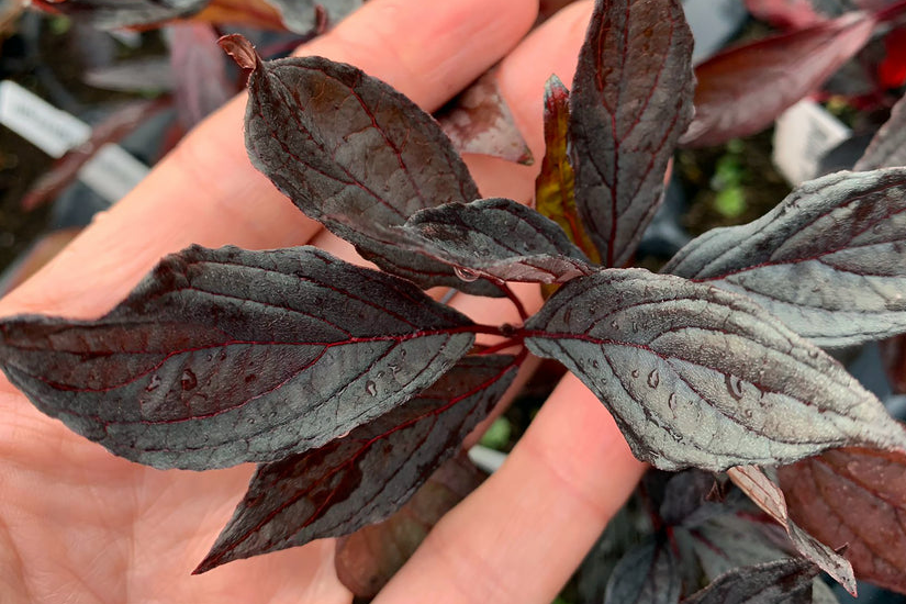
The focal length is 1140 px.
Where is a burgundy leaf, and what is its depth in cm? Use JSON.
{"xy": [703, 371], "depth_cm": 17.0}
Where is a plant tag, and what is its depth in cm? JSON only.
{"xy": [805, 140], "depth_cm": 32.8}
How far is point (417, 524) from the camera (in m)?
0.245
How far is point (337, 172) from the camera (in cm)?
18.6
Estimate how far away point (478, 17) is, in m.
0.254
